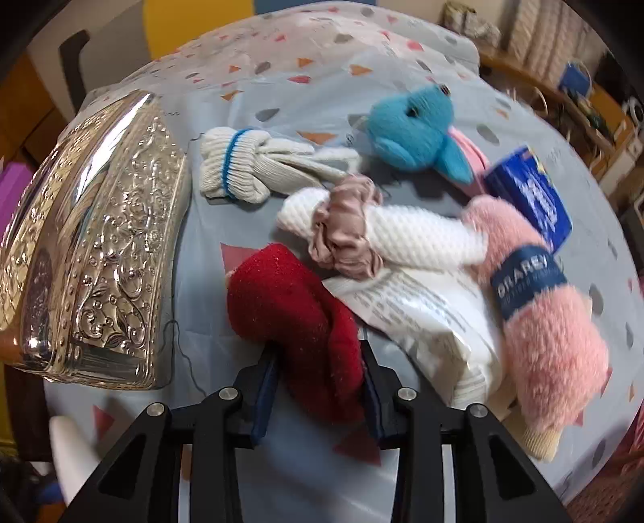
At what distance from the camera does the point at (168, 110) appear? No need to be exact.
Roughly 23 centimeters.
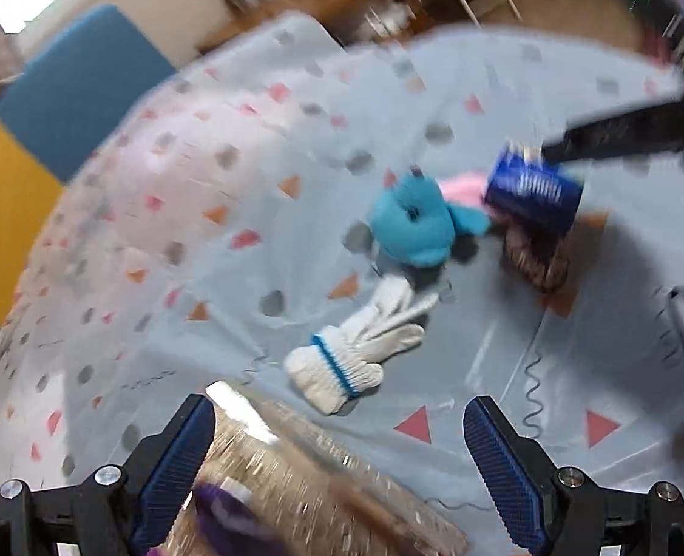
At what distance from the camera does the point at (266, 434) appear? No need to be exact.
Roughly 17 centimeters.
